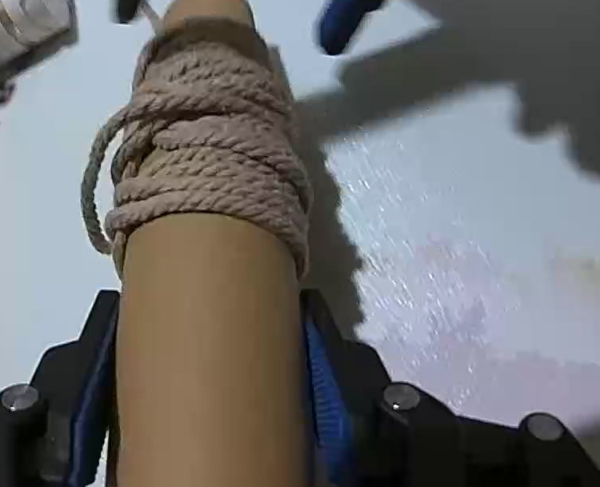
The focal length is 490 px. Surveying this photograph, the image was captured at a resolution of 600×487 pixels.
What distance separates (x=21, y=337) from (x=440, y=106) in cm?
19.4

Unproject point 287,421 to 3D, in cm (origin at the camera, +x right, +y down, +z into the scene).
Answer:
(-0.1, 3.5, 9.2)

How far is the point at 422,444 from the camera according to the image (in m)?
0.075

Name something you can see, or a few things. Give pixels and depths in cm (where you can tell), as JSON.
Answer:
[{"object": "rope spool", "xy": [210, 271]}, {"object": "white bottle", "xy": [2, 15], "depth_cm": 20.3}]

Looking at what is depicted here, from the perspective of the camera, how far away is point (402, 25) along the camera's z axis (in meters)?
0.198

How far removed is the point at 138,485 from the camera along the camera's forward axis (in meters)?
0.078

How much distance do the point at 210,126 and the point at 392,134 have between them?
0.276 ft

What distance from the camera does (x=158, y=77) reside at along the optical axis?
13.2cm

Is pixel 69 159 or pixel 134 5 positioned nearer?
pixel 134 5

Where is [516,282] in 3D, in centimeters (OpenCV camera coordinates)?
(7.3, 1.5, 15.4)

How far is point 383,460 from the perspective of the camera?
3.06 inches

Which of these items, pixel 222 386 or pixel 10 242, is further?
pixel 10 242

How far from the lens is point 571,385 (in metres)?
0.139

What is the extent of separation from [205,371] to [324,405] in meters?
0.024

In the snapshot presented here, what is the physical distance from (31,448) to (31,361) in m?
0.122

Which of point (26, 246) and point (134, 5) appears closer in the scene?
point (134, 5)

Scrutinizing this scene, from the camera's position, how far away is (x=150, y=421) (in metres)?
0.084

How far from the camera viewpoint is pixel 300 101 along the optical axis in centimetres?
19.4
